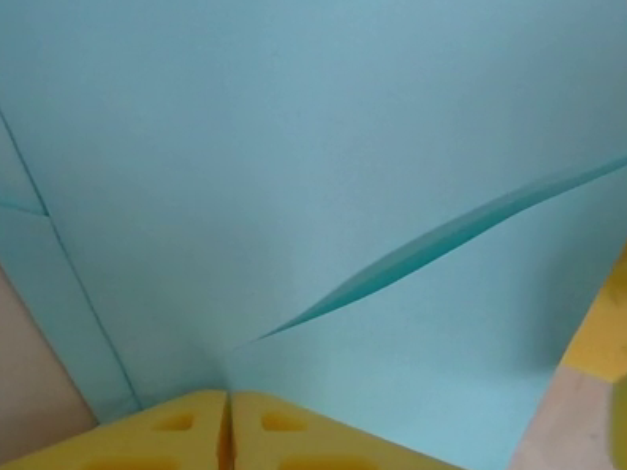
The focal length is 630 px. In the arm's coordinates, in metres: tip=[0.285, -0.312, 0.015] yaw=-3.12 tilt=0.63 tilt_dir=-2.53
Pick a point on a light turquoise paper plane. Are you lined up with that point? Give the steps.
Light turquoise paper plane: pixel (312, 59)
Going straight down, the gripper lands at: (219, 412)
Offset right in the picture ~ 0.016 m
Offset up in the picture ~ 0.054 m
Picture right, in the arm's axes = (cos(yaw), sin(yaw)) = (cos(-3.12), sin(-3.12)) = (-1.000, -0.022)
Picture up, in the arm's axes = (-sin(yaw), cos(yaw)) = (0.022, -1.000)
Move = offset right * picture right + offset up * picture up = 0.016 * (-1.000, -0.022) + 0.054 * (0.022, -1.000) = (-0.015, -0.054) m
New position = tip + move = (0.285, -0.312) + (-0.015, -0.054) = (0.270, -0.366) m
Length of the move = sqrt((-0.015)**2 + (-0.054)**2) = 0.056 m
Lined up (within 0.02 m)? 0.056 >= 0.02, so no
